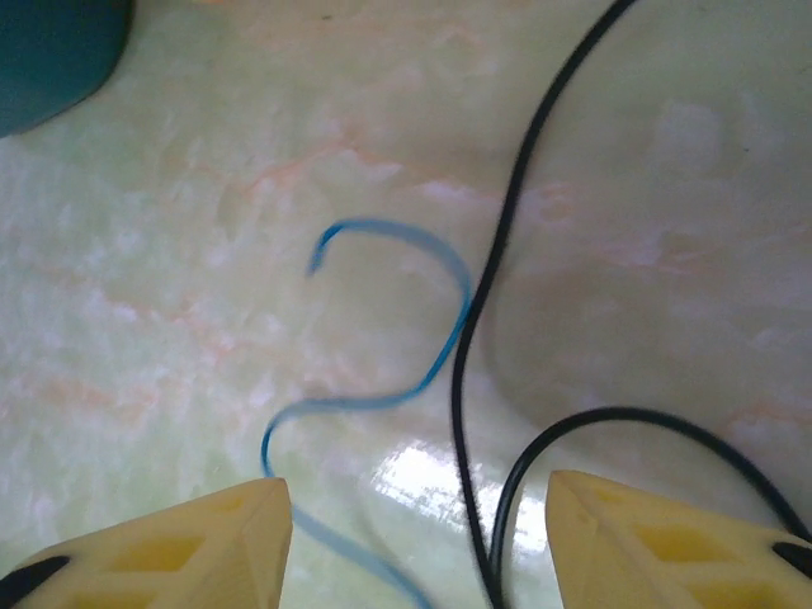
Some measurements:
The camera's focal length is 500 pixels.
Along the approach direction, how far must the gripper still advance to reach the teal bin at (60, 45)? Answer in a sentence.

The along-axis distance from the fingertips to the teal bin works out to 13.4 centimetres.

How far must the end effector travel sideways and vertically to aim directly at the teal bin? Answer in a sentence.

The lateral and vertical move bringing the gripper in line with the teal bin is 13.0 centimetres to the left and 8.4 centimetres up.

